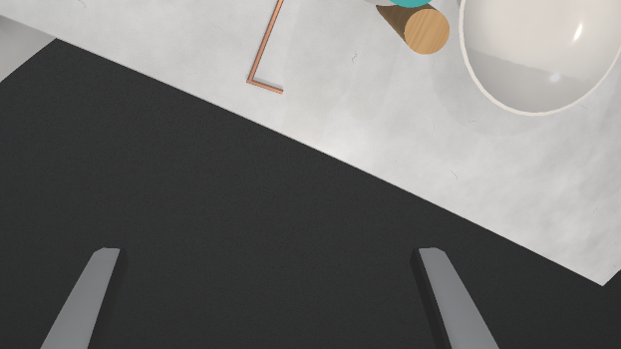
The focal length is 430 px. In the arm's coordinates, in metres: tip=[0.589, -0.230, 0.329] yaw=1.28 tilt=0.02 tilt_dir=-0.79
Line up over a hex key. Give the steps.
Hex key: at (264, 43)
Where the gripper would land: (272, 7)
Offset right in the image ~ -0.006 m
Offset up in the image ~ -0.027 m
Image right, in the arm's axes = (cos(yaw), sin(yaw)) = (cos(1.28), sin(1.28)) = (0.287, 0.958)
Image up, in the arm's axes = (-sin(yaw), cos(yaw)) = (-0.958, 0.287)
Move = offset right * image right + offset up * image up = -0.006 * (0.287, 0.958) + (-0.027) * (-0.958, 0.287) = (0.024, -0.013) m
Goal = tip + move = (0.589, -0.230) + (0.024, -0.013) = (0.613, -0.243) m
Length of the move = sqrt(0.024**2 + (-0.013)**2) = 0.027 m
Lined up before the move (within 0.02 m)? 0.027 >= 0.02, so no
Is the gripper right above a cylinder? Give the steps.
Cylinder: at (418, 26)
Where the gripper would land: (272, 7)
Offset right in the image ~ 0.081 m
Offset up in the image ~ 0.011 m (measured in the arm's xy plane; from this camera angle, the point appears below the landing spot)
Image right, in the arm's axes = (cos(yaw), sin(yaw)) = (cos(1.28), sin(1.28)) = (0.287, 0.958)
Image up, in the arm's axes = (-sin(yaw), cos(yaw)) = (-0.958, 0.287)
Move = offset right * image right + offset up * image up = 0.081 * (0.287, 0.958) + 0.011 * (-0.958, 0.287) = (0.013, 0.081) m
Goal = tip + move = (0.589, -0.230) + (0.013, 0.081) = (0.602, -0.149) m
Length of the move = sqrt(0.013**2 + 0.081**2) = 0.082 m
Lined up (within 0.02 m)? 0.082 >= 0.02, so no
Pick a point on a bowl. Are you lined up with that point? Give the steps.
Bowl: at (543, 18)
Where the gripper would land: (272, 7)
Offset right in the image ~ 0.214 m
Offset up in the image ~ 0.011 m (measured in the arm's xy plane; from this camera angle, the point appears below the landing spot)
Image right, in the arm's axes = (cos(yaw), sin(yaw)) = (cos(1.28), sin(1.28)) = (0.287, 0.958)
Image up, in the arm's axes = (-sin(yaw), cos(yaw)) = (-0.958, 0.287)
Move = offset right * image right + offset up * image up = 0.214 * (0.287, 0.958) + 0.011 * (-0.958, 0.287) = (0.051, 0.208) m
Goal = tip + move = (0.589, -0.230) + (0.051, 0.208) = (0.640, -0.022) m
Length of the move = sqrt(0.051**2 + 0.208**2) = 0.214 m
Lined up (within 0.02 m)? 0.214 >= 0.02, so no
